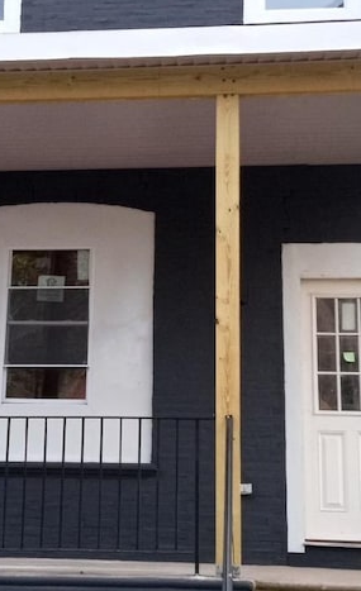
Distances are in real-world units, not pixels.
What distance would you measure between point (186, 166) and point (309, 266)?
1.14 metres

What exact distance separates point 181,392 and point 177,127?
6.10 feet

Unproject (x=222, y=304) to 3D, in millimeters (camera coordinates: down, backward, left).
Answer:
(47, -6880, -229)

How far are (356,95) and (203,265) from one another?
6.20 feet

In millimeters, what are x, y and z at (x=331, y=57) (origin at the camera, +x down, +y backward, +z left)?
(-1369, -7123, -867)

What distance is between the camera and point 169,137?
8.40 metres

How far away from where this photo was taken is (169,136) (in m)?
8.37

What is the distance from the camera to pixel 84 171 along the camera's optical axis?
29.7 feet

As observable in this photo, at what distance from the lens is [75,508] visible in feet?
28.2

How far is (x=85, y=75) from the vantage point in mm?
7359

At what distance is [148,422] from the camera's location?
8632 mm

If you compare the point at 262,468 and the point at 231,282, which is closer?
the point at 231,282

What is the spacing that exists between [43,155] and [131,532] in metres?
2.71

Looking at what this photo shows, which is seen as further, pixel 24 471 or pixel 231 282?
pixel 24 471

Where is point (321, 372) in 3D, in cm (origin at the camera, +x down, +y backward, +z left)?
(53, -875, -98)

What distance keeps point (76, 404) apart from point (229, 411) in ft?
7.61

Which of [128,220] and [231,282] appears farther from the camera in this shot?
[128,220]

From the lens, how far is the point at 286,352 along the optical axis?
28.4ft

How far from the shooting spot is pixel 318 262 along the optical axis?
345 inches

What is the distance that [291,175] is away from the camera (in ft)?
29.2

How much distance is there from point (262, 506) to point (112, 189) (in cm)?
249
